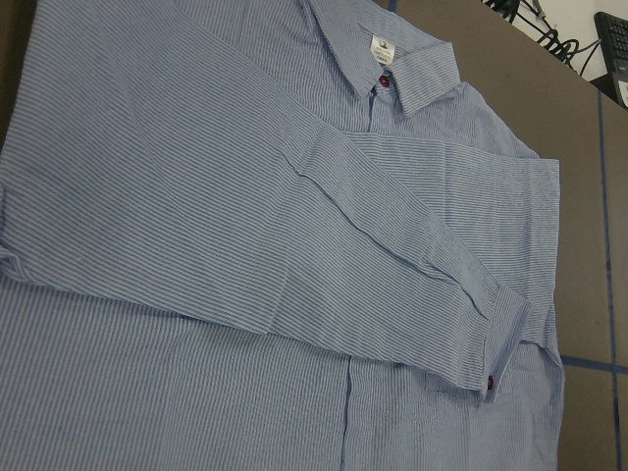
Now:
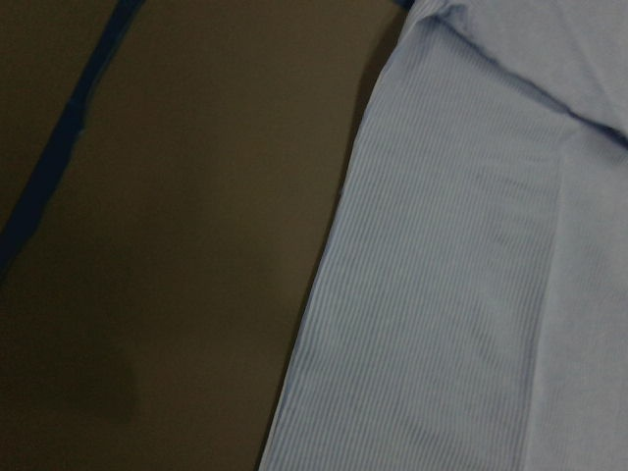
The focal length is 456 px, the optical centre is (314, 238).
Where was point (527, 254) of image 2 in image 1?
out of view
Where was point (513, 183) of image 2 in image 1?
[105, 422]
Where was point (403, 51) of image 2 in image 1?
out of view
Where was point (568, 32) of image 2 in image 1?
[169, 235]
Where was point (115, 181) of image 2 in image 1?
out of view
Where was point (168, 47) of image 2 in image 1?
out of view
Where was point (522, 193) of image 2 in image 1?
[118, 429]
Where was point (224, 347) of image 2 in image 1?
out of view
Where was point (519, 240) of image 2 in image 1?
out of view
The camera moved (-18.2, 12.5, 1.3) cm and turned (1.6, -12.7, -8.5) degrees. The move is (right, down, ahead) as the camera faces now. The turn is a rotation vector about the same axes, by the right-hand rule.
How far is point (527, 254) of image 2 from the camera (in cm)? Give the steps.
In image 1: out of view, so can't triangulate
Estimated depth ~ 25.4 cm
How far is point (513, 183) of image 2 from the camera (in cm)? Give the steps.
In image 1: (105, 422)
Lens distortion: small
Without the rotation = (105, 422) rotated by (-1.6, 12.7, 8.5) degrees = (193, 398)
Disparity in x = 193 - 513 = -320 px
Pixels from centre = 193 - 314 = -121 px
Depth = (focal length * move right - pixels from centre * move ahead) / disparity = (456 * (-18.2) - (-121) * 1.3) / (-320) = (-8299.2 - (-157.3)) / (-320) = -8141.9 / (-320) = 25.4 cm
